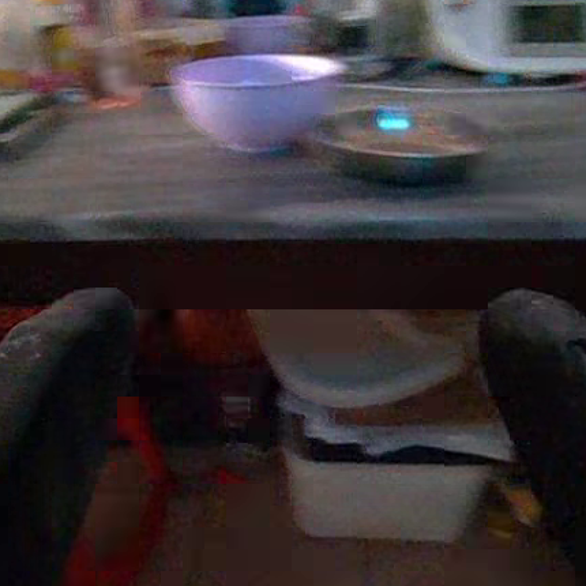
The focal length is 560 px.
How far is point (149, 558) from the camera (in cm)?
89.5
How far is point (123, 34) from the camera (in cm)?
61.9
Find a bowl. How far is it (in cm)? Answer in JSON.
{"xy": [250, 102], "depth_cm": 40.8}
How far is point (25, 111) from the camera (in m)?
0.57
